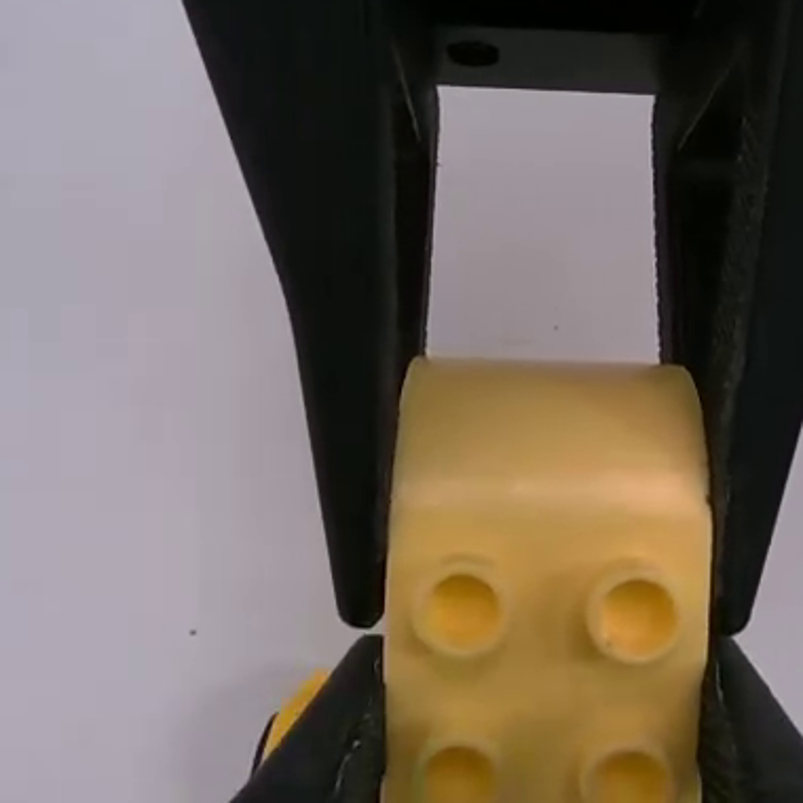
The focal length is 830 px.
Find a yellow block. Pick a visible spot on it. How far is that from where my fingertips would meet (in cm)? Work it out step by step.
Where the fingertips would meet: pixel (523, 683), depth ≈ 9.5 cm
Yellow block: pixel (548, 506), depth ≈ 8.0 cm
Ahead = object depth − fingertip depth = 8.0 − 9.5 = -1.5 cm
Right of the fingertips ≈ 0.2 cm
Down from the fingertips ≈ -2.3 cm
Distance = √(ahead² + right² + down²) = √((-1.5)² + 0.2² + (-2.3)²) = 2.8 cm
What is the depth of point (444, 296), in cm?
29.4
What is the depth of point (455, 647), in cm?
8.0
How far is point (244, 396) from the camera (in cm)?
27.1
